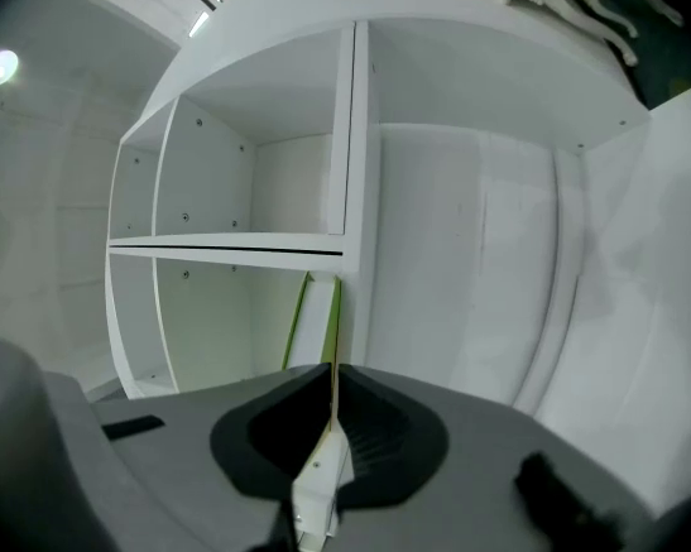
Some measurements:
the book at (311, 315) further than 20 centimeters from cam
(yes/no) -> no
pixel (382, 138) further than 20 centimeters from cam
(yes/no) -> yes
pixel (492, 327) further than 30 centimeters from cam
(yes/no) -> yes
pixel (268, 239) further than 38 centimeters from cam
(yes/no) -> no
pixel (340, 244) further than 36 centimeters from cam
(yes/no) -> no
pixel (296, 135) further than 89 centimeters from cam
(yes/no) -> no
